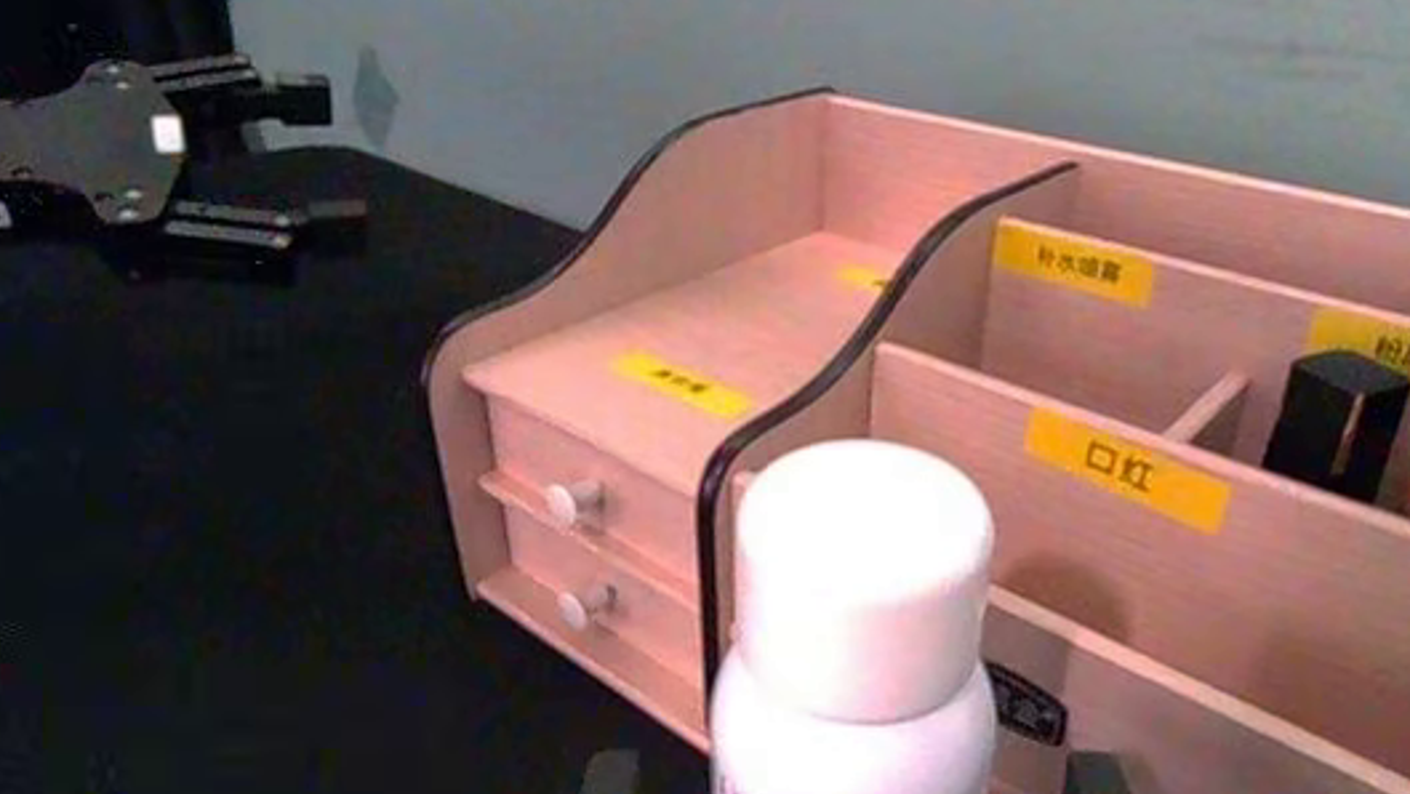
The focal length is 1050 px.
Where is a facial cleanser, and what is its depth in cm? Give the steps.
Location: (851, 734)
Edges: (713, 728), (995, 720)
Size in the image = √((995 − 713)² + (728 − 720)²) = 282 px
Physical size ≈ 4.1 cm
Depth = focal length × physical size ÷ size in the image = 1050 × 4.1 ÷ 282 = 15.3 cm
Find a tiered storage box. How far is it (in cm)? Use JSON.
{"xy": [758, 318], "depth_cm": 34.9}
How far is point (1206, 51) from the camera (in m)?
0.385
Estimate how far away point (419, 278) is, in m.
0.595
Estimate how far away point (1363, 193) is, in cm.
36.8
